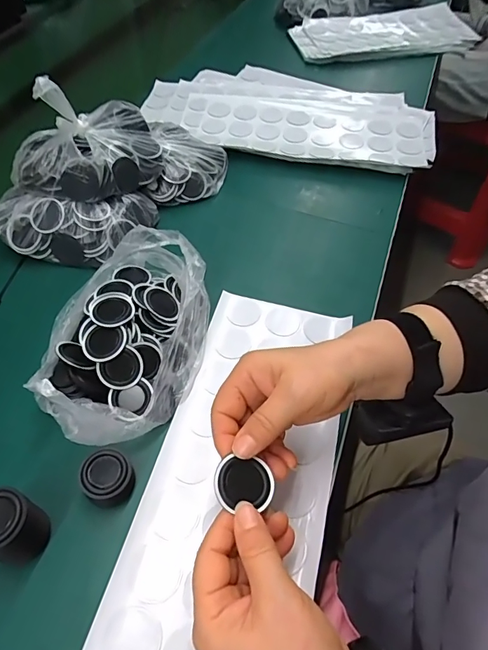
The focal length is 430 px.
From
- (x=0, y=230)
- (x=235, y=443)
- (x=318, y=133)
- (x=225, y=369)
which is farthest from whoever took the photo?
(x=318, y=133)

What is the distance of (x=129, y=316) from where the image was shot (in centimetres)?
37.5

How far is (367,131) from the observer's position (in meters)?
0.639

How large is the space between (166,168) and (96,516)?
0.394 metres

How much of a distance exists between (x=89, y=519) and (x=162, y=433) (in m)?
0.086

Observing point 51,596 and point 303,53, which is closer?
point 51,596

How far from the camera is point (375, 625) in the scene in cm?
34.4

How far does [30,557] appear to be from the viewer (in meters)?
0.297

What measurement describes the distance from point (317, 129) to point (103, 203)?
34.6cm

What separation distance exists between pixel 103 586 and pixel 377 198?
20.81 inches

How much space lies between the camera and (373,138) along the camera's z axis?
0.632 metres

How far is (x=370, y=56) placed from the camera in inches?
31.87

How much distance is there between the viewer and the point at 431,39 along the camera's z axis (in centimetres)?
83.4

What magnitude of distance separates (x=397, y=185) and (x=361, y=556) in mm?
460

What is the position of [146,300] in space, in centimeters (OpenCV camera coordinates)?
(-9.4, -2.3, 39.9)

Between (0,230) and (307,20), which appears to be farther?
(307,20)

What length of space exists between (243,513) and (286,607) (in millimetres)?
55

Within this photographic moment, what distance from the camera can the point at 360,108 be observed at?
2.224 ft

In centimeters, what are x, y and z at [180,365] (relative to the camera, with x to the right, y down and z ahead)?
(-5.9, 3.7, 38.2)

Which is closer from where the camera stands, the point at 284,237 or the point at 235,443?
the point at 235,443

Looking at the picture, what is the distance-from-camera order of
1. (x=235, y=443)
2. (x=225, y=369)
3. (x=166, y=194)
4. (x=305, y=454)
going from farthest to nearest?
1. (x=166, y=194)
2. (x=225, y=369)
3. (x=305, y=454)
4. (x=235, y=443)

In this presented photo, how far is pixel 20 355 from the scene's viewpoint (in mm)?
416

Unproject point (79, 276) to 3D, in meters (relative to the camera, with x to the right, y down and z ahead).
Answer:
(-0.185, -0.053, 0.463)
